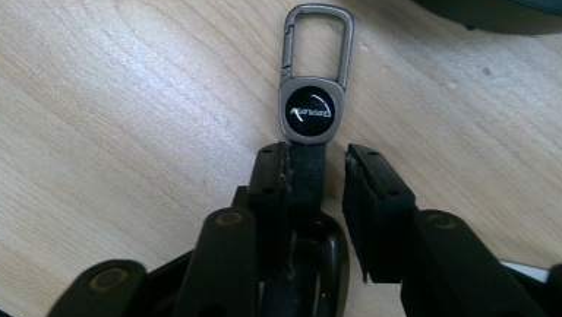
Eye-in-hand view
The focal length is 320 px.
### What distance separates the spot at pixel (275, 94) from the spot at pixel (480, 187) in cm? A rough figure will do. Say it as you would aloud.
eight centimetres

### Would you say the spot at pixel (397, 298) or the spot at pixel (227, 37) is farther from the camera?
the spot at pixel (397, 298)

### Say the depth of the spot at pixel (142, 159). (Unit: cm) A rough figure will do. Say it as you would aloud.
twelve centimetres

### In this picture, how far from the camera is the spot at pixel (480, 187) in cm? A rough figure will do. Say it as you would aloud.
eleven centimetres

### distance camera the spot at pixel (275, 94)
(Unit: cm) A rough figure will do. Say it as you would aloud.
eleven centimetres

